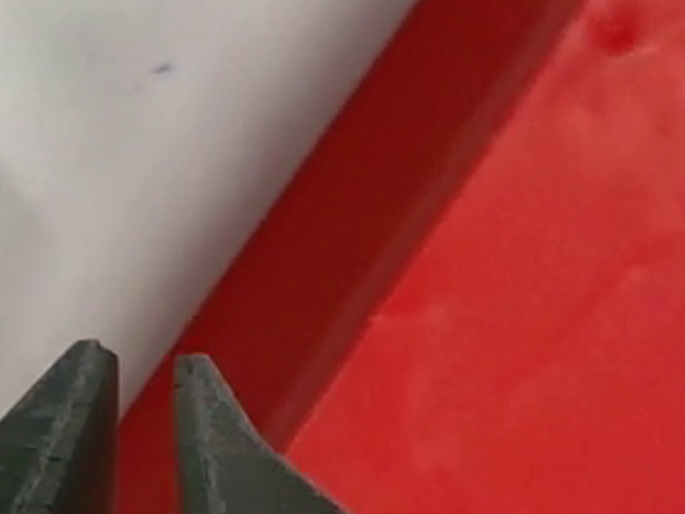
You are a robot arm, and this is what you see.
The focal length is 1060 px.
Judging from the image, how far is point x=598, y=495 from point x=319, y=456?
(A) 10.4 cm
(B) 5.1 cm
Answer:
(B)
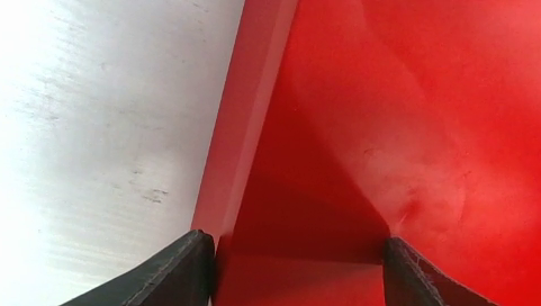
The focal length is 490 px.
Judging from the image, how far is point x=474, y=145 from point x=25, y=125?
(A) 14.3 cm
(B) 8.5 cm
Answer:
(A)
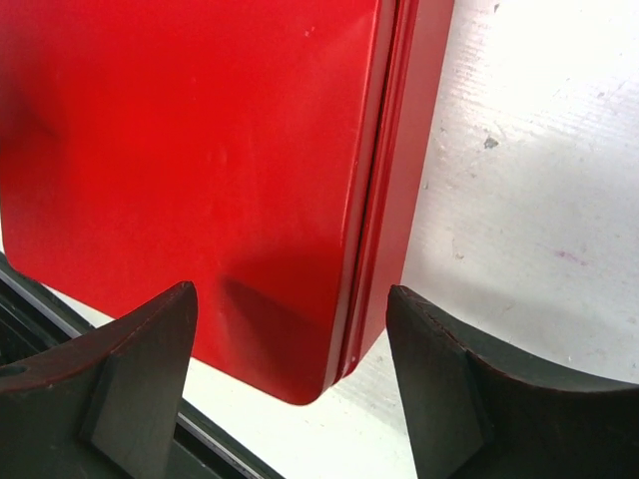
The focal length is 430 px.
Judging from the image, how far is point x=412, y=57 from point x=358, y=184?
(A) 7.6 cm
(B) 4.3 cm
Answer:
(B)
